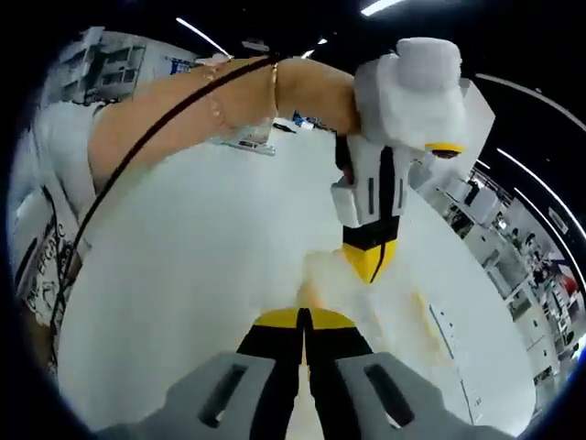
[request] Work out how far pixel (370, 181) is from the camera's viewpoint.
[reply] Roughly 123 mm.
[request] Work out how far pixel (418, 243) is from the camera's viewpoint.
[reply] Roughly 441 mm.
[request] Work out how far pixel (287, 145) is from the camera's viewpoint.
[reply] Roughly 736 mm.
[request] Work out how far pixel (406, 208) is from the camera's viewpoint.
[reply] Roughly 635 mm.
[request] Work out how far pixel (167, 240) is from the camera's viewpoint.
[reply] Roughly 205 mm.
[request] Work out how far pixel (320, 217) is from the camera's viewpoint.
[reply] Roughly 371 mm.
[request] depth from camera for pixel (315, 85)
[reply] Roughly 104 mm.
